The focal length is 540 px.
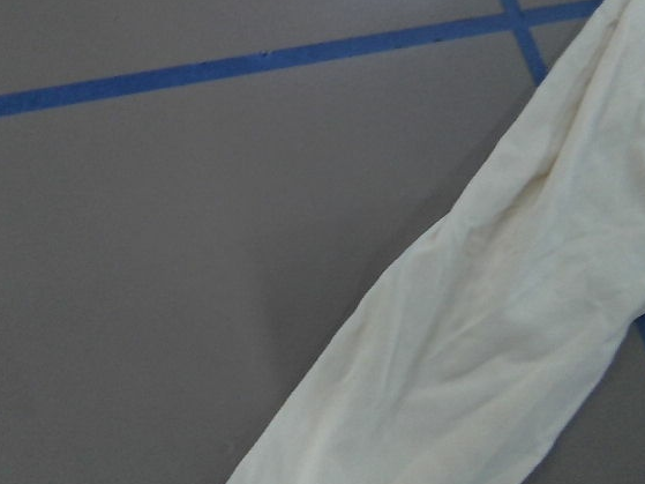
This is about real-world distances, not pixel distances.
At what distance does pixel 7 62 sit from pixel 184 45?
0.075 metres

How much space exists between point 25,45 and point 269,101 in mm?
108

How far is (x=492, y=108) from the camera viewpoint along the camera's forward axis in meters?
0.264

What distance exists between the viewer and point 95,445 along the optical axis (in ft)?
0.654

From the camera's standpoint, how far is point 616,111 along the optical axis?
263 mm

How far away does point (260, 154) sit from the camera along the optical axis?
0.237 m

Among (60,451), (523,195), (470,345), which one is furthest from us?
(523,195)

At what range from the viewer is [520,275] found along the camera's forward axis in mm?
234

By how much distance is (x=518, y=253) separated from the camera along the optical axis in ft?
0.779

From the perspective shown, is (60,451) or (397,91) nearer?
(60,451)

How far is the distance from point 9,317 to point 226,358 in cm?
8.5

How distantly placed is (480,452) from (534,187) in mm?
118

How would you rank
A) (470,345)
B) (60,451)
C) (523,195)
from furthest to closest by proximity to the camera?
(523,195)
(470,345)
(60,451)

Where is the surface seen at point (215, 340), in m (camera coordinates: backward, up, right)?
(-0.216, -0.040, -0.043)

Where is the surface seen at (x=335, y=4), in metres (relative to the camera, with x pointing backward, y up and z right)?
(-0.262, 0.116, 0.006)

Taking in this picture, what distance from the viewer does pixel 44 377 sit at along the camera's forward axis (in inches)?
7.93

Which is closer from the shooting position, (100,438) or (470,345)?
(100,438)

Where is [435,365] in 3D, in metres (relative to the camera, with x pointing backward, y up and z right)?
(-0.223, -0.051, 0.046)

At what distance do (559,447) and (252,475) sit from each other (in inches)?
5.07

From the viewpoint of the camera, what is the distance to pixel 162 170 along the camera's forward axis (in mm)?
228

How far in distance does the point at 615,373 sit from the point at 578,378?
0.089ft

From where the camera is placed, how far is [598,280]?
0.238m
